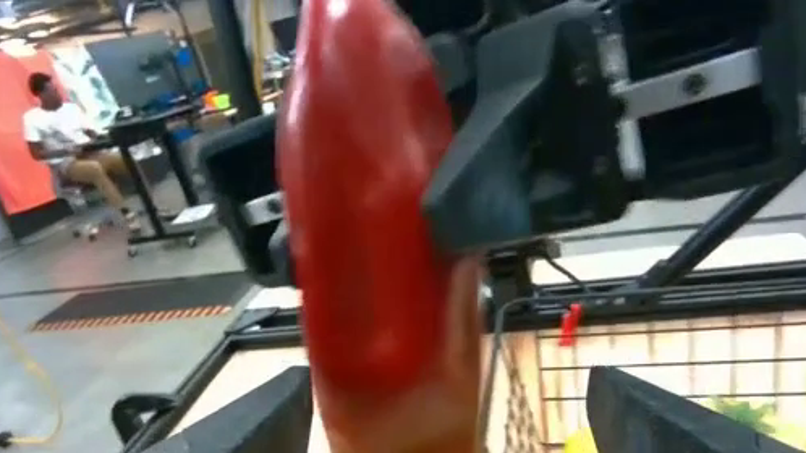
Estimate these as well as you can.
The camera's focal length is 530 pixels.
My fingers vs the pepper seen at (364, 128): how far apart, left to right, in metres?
Left 0.017 m.
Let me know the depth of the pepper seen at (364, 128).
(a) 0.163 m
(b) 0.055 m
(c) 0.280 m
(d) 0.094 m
d
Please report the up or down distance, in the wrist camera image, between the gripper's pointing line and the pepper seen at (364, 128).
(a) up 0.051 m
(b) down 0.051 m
a
